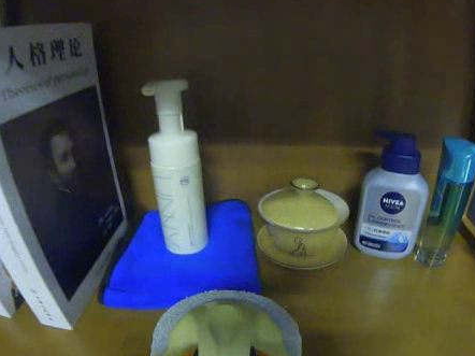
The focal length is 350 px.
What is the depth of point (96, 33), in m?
0.31
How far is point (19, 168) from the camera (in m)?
0.20
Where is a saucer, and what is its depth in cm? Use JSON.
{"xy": [325, 247], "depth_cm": 29.4}
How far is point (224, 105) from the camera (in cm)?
34.9
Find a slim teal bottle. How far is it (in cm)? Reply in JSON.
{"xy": [459, 165], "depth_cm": 23.9}
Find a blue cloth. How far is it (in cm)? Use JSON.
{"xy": [158, 278], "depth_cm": 28.2}
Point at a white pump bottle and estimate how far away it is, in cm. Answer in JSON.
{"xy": [176, 170], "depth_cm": 28.5}
